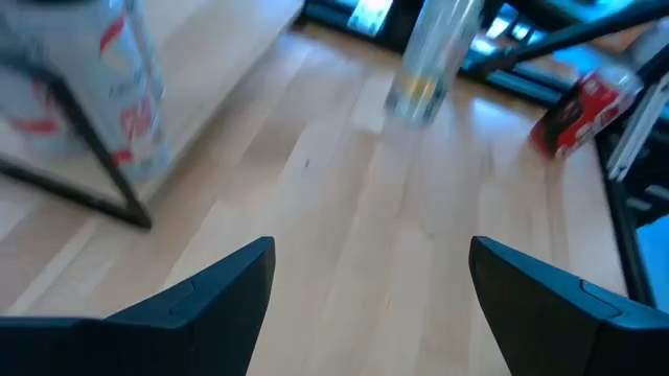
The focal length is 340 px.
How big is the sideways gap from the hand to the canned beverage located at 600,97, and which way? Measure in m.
0.304 meters right
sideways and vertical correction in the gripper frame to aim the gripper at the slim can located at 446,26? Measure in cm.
8.9 centimeters right, 9.3 centimeters up
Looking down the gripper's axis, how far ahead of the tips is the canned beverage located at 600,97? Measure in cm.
~32.0 centimeters
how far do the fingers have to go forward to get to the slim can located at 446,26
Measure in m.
~0.244 meters
